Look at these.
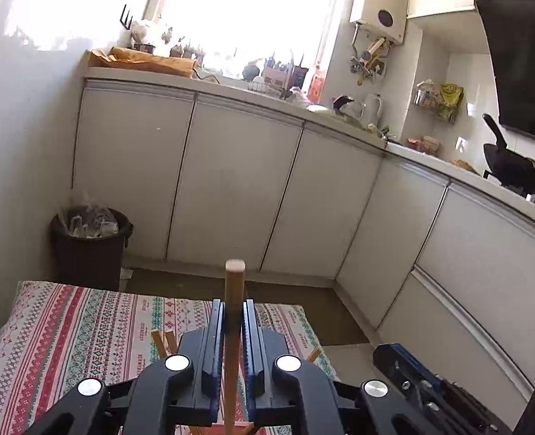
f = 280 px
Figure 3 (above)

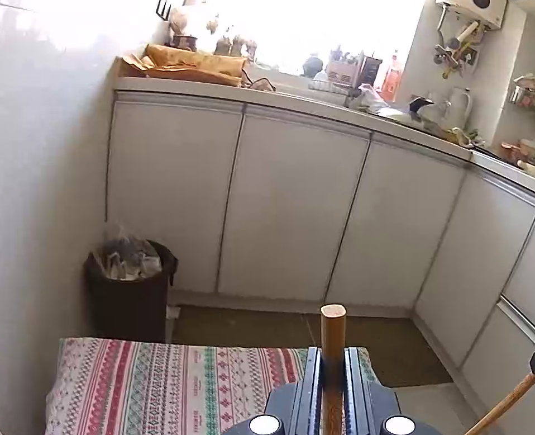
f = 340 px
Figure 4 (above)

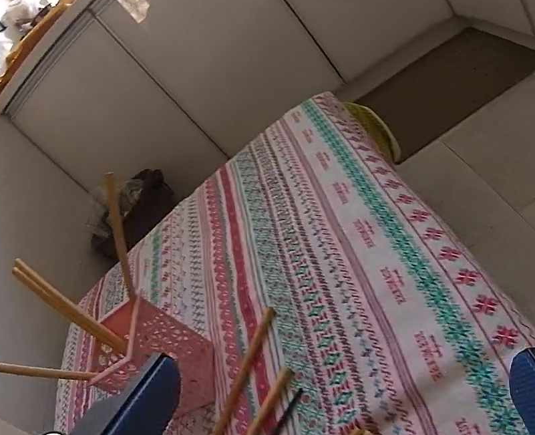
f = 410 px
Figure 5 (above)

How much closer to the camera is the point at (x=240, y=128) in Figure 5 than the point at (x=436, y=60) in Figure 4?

27.5cm

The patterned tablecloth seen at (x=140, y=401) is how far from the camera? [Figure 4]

approximately 46.4cm

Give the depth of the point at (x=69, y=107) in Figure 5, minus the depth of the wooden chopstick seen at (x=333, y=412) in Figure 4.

94.9cm

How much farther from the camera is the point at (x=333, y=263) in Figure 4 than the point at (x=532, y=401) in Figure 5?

110.9cm

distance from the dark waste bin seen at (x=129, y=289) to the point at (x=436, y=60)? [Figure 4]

approximately 164.2cm

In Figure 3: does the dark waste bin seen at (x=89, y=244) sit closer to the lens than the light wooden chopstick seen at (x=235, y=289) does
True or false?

false

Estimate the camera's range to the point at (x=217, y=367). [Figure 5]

approximately 37.9cm

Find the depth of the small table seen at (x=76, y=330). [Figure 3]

approximately 35.8cm

